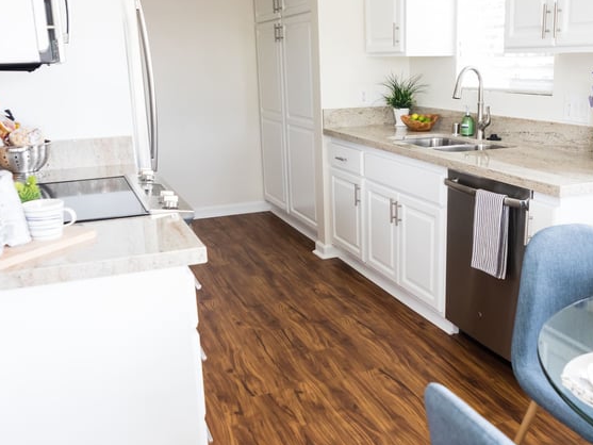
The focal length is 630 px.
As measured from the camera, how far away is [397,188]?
3.57 meters

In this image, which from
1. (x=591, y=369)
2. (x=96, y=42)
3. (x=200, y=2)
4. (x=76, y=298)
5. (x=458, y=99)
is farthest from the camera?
(x=200, y=2)

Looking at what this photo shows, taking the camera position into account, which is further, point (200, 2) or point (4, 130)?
point (200, 2)

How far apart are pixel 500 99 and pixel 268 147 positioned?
8.55 feet

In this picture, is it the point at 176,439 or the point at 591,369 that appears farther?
the point at 176,439

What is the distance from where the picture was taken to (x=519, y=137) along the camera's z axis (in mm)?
3492

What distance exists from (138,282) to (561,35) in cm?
209

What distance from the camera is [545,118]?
3.30 m

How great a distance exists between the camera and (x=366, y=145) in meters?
3.87

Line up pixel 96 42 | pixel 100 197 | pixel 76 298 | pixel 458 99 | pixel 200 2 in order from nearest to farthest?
1. pixel 76 298
2. pixel 100 197
3. pixel 96 42
4. pixel 458 99
5. pixel 200 2

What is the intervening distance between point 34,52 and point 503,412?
2102 millimetres

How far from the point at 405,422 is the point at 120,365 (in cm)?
122

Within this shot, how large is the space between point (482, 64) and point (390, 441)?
2459 mm

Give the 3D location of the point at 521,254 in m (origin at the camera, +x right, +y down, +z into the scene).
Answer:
(0.96, 0.14, 2.62)

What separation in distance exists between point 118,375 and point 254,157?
4.38m

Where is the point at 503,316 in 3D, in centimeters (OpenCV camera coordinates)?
(93, 42, 277)

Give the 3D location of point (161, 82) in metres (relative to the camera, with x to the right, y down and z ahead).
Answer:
(-1.18, -1.23, 5.68)

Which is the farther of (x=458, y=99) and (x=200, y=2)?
(x=200, y=2)

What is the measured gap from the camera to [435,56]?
4221 mm

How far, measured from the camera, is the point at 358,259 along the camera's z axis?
4211 mm

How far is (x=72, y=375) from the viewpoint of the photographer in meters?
1.79

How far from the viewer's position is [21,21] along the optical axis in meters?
1.63

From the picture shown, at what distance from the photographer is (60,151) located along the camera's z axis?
123 inches
